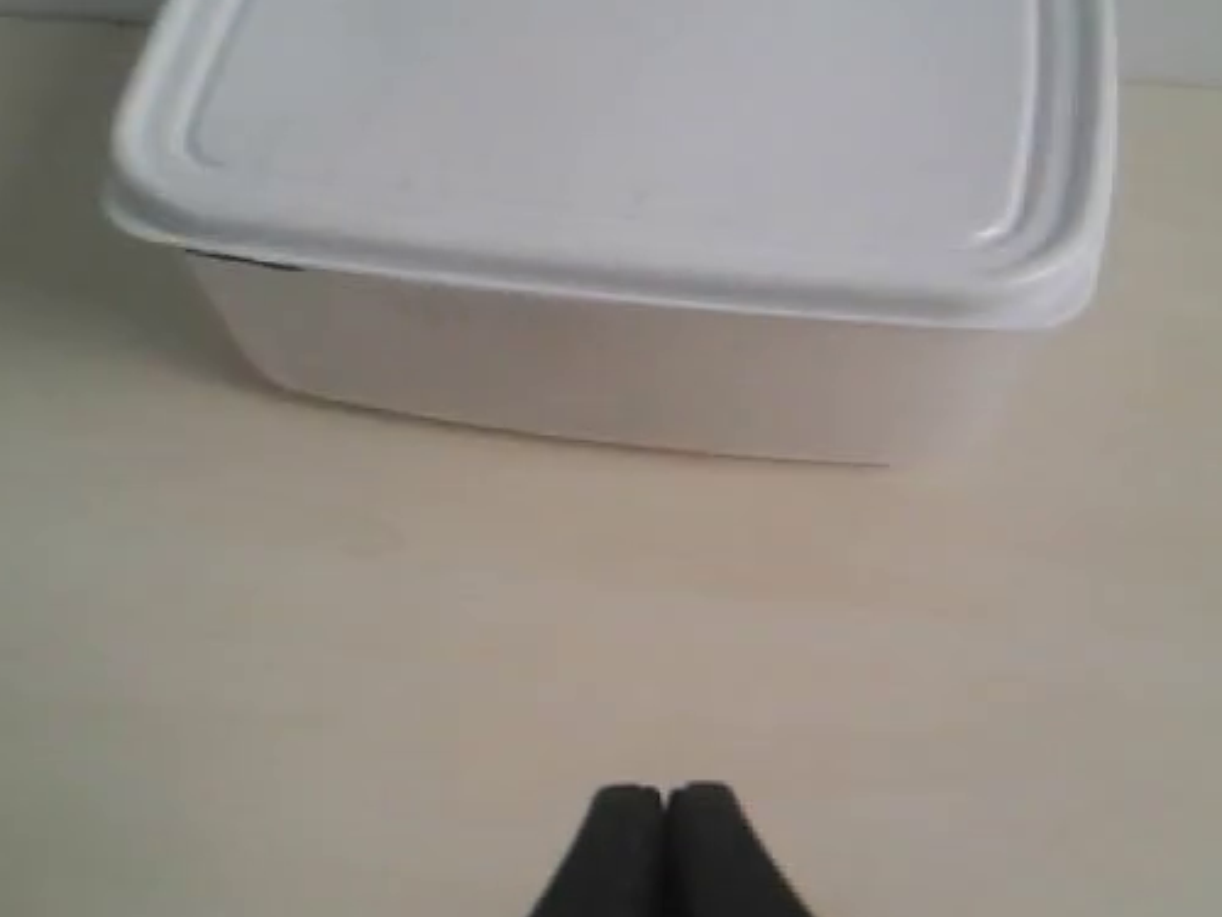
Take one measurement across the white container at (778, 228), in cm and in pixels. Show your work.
Real span: about 19.0 cm
Edge pixels: (125, 229), (1105, 229)
Apparent span = 1105 - 125 = 980 px
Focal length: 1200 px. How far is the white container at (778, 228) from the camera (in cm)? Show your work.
Distance from the camera = focal length * real span / apparent span = 1200 * 19.0 / 980 = 23.3 cm
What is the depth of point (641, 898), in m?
0.092
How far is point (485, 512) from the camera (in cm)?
28.1
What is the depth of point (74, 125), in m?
0.363
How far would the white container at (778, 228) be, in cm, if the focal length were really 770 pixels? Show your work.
Distance from the camera = focal length * real span / apparent span = 770 * 19.0 / 980 = 14.9 cm
